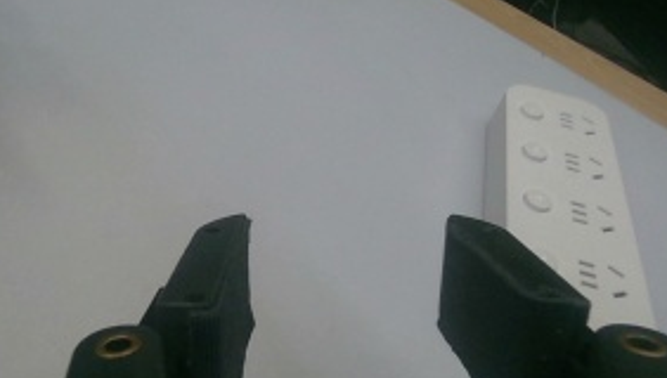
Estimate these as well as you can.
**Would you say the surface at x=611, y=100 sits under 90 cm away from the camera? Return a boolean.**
True

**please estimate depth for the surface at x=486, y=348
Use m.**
~0.085 m

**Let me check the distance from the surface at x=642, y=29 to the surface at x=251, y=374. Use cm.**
~187.2 cm

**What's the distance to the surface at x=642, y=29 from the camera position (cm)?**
~170.1 cm

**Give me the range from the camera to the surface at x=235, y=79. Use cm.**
~36.2 cm

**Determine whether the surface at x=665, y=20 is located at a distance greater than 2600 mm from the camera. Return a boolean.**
False

